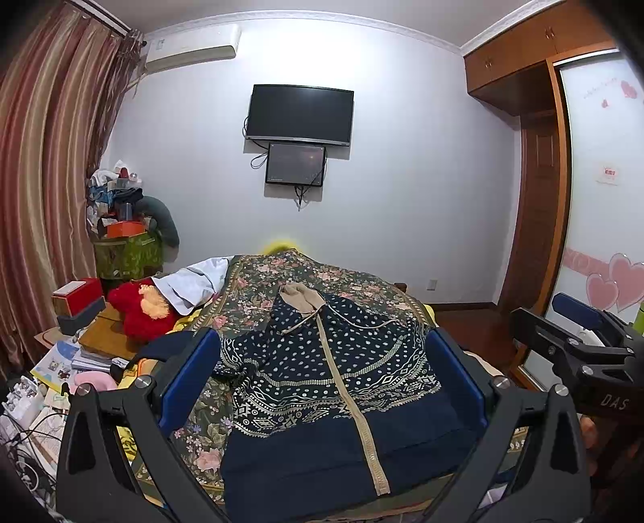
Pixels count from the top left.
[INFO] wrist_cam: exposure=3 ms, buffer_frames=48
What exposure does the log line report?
The log line reports an exposure of 3 ms.
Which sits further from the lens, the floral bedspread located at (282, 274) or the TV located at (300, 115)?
the TV
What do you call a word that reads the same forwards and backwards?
A palindrome
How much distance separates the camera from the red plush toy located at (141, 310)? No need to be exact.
roughly 592 millimetres
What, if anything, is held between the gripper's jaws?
Nothing, the jaws are open
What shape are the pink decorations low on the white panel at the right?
Heart-shaped
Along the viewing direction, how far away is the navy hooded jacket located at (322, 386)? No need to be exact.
roughly 438 millimetres
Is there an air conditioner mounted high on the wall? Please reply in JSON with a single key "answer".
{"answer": "yes"}
